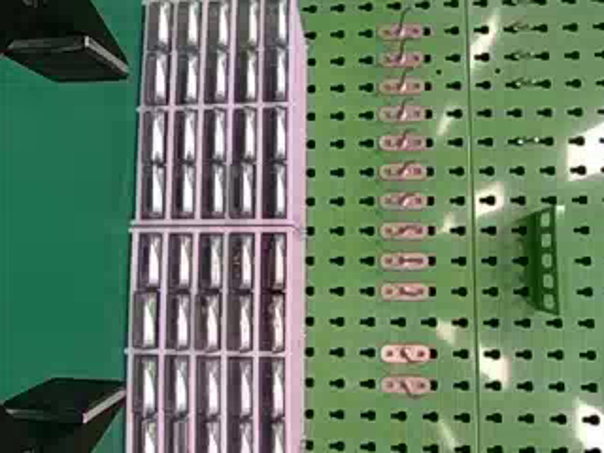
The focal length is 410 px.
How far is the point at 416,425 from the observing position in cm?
63.4

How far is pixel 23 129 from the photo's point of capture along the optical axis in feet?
1.278

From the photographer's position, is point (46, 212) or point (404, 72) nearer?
point (46, 212)

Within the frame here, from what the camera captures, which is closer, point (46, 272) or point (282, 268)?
point (46, 272)

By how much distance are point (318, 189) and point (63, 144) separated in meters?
0.377

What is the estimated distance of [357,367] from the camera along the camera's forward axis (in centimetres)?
65.6

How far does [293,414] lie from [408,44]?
620 mm

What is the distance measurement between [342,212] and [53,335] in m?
0.434

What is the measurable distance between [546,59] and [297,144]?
464mm

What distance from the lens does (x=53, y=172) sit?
1.405 ft

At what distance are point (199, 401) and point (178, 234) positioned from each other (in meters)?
0.219

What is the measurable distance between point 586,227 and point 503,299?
18.2 centimetres

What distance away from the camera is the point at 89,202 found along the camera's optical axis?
48.3 centimetres

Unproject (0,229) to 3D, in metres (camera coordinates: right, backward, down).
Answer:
(-0.259, -0.364, 0.002)

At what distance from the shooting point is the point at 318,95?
0.710 meters

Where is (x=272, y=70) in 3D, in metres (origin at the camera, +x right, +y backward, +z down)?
(-0.039, -0.563, -0.214)

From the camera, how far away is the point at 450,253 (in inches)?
25.74

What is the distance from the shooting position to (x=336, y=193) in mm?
689

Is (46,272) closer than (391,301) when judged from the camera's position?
Yes

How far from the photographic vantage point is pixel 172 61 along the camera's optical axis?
57.9 cm

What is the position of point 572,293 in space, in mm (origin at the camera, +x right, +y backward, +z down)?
(433, -622, 107)

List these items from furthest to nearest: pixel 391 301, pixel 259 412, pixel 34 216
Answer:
pixel 391 301 > pixel 259 412 > pixel 34 216

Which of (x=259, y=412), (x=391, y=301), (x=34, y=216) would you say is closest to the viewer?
(x=34, y=216)
